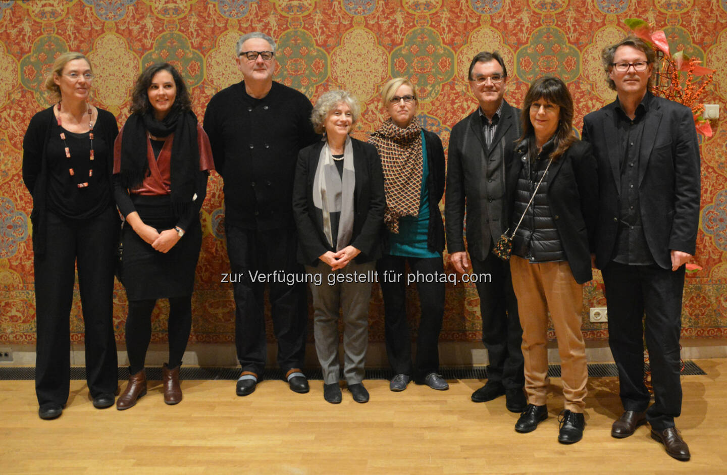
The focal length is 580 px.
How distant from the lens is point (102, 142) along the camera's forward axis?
2.96m

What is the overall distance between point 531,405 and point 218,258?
2.01 m

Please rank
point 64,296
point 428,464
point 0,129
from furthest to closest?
point 0,129
point 64,296
point 428,464

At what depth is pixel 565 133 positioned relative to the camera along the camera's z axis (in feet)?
8.14

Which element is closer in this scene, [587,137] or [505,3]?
[587,137]

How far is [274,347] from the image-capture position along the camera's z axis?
359cm

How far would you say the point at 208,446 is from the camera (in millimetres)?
2533

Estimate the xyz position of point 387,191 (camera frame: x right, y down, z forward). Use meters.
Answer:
(0.13, -0.24, 3.04)

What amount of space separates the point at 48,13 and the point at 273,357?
2489 mm

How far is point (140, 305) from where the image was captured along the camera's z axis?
2.99m

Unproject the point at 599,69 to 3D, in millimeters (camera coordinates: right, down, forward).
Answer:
(1389, -991, 3420)

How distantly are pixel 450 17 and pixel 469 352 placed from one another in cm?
201

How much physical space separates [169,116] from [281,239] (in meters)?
0.86

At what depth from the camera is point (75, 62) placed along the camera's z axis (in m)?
2.87

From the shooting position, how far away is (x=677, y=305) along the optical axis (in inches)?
96.5

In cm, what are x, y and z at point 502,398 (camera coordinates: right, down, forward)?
(72, 84, 301)

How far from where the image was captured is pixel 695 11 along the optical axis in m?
3.39

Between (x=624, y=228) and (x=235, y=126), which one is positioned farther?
(x=235, y=126)

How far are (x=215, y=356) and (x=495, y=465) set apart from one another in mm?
1951

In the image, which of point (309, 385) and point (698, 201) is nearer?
point (698, 201)

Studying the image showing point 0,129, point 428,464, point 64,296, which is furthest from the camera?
point 0,129

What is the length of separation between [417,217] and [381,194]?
0.76 feet

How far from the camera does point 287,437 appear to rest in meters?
2.62
